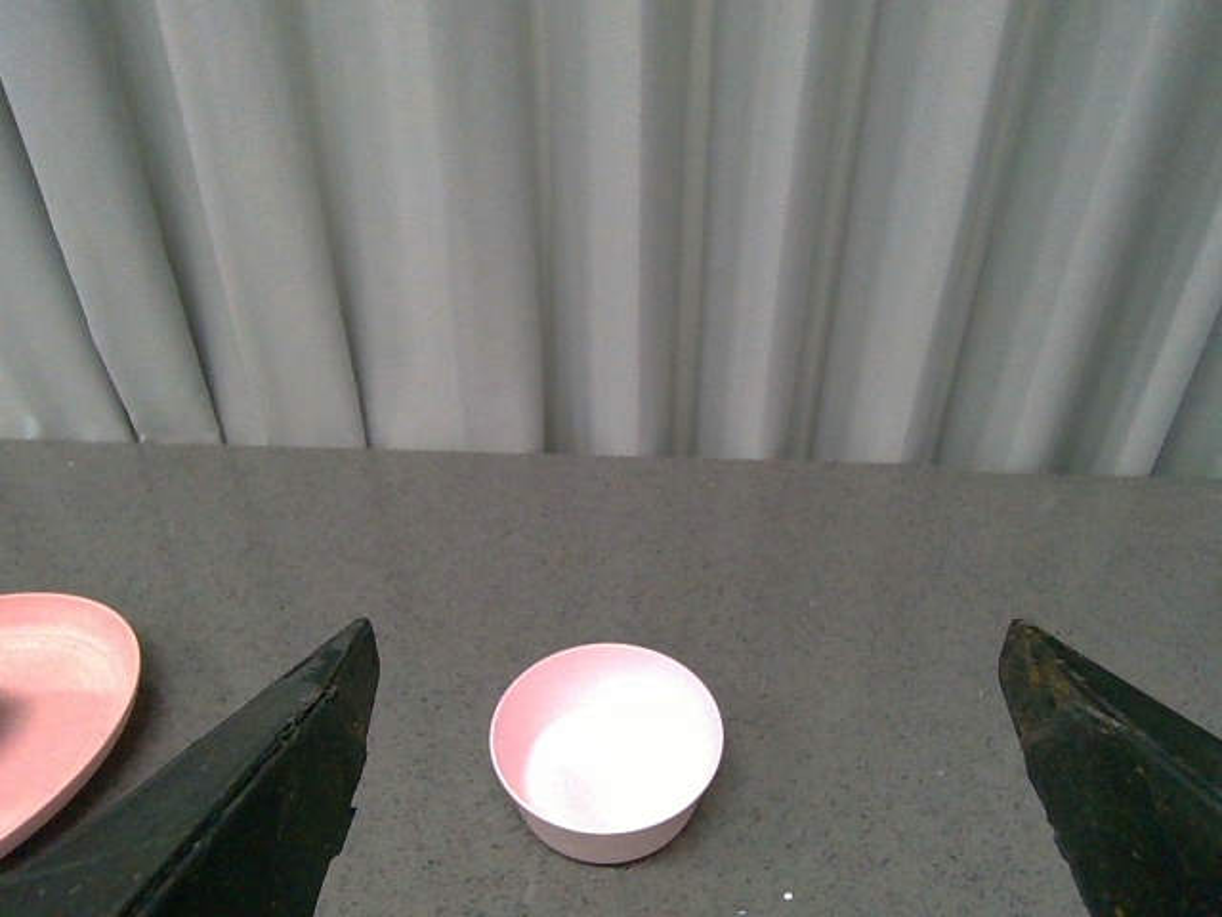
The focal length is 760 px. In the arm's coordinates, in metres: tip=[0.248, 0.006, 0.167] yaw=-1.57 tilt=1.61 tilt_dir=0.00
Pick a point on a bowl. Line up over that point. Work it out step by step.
Bowl: at (608, 749)
Going straight down, the gripper lands: below the picture
Offset right in the picture ≈ -0.015 m
Offset up in the picture ≈ 0.235 m
Picture right, in the arm's axes = (cos(yaw), sin(yaw)) = (cos(-1.57), sin(-1.57)) = (0.001, -1.000)
Picture up, in the arm's axes = (-sin(yaw), cos(yaw)) = (1.000, 0.001)
Move = offset right × picture right + offset up × picture up = -0.015 × (0.001, -1.000) + 0.235 × (1.000, 0.001) = (0.235, 0.015) m
Goal = tip + move = (0.248, 0.006) + (0.235, 0.015) = (0.483, 0.021) m
Length of the move = √(0.235² + 0.015²) = 0.235 m
Lined up before moving (within 0.02 m)? 0.235 ≥ 0.02, so no
